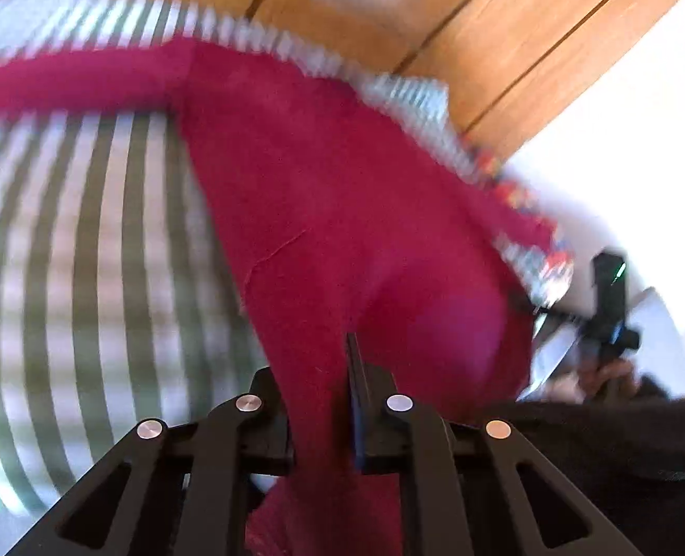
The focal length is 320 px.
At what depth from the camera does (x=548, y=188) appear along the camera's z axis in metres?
1.042

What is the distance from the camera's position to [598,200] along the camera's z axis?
905mm

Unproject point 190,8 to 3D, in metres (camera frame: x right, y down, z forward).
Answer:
(-0.224, -0.407, 0.316)

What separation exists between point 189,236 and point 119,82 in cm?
13.8

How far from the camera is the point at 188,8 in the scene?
311 millimetres

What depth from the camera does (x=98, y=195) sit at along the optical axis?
0.467 feet

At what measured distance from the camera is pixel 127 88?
165 millimetres

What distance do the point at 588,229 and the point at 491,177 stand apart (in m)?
0.675

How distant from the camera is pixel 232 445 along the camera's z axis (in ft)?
0.200

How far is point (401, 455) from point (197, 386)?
0.354 feet

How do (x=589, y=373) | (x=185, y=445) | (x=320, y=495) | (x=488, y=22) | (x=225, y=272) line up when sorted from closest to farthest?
(x=185, y=445) → (x=320, y=495) → (x=225, y=272) → (x=589, y=373) → (x=488, y=22)

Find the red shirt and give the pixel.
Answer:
(323,186)

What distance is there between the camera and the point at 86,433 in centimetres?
9.1

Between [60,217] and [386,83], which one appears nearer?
[60,217]

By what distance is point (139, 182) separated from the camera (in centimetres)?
16.4

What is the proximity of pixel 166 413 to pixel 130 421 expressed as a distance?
0.018 meters

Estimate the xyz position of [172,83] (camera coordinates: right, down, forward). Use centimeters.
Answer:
(-12.7, -14.6, 18.5)

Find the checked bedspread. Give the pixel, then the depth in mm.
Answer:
(52, 249), 114 mm

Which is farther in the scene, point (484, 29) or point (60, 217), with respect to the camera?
point (484, 29)
